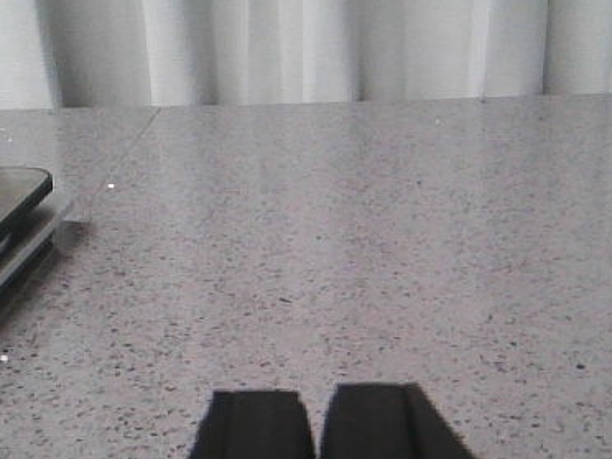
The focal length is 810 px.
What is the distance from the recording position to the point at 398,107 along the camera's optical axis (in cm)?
66.6

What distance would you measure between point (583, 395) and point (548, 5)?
0.476m

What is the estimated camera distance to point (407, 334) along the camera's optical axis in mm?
330

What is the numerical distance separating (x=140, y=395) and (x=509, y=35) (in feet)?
1.629

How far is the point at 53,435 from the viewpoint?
10.89 inches

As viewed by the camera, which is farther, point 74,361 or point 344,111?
point 344,111

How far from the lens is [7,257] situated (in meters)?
0.361

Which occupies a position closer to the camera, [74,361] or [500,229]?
[74,361]

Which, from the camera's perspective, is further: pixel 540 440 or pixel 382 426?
pixel 540 440

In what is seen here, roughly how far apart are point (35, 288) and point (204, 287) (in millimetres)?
79

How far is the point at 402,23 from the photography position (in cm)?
69.0

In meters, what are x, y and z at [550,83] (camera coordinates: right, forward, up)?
(0.211, 0.704, 0.126)

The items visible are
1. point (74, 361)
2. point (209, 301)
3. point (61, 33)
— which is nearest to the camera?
point (74, 361)

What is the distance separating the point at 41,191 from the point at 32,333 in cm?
8.9

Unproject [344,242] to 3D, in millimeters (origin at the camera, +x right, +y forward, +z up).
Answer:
(20, 419, -7)

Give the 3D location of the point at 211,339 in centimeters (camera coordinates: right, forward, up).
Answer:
(-3.9, 33.2, -4.5)

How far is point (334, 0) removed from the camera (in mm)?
668

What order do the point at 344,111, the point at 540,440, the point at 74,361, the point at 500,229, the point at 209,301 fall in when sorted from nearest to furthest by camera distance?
the point at 540,440, the point at 74,361, the point at 209,301, the point at 500,229, the point at 344,111

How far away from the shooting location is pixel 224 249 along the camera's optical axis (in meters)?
0.415

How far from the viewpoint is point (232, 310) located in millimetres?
355

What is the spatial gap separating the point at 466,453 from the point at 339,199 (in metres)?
0.388

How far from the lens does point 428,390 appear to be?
0.294m
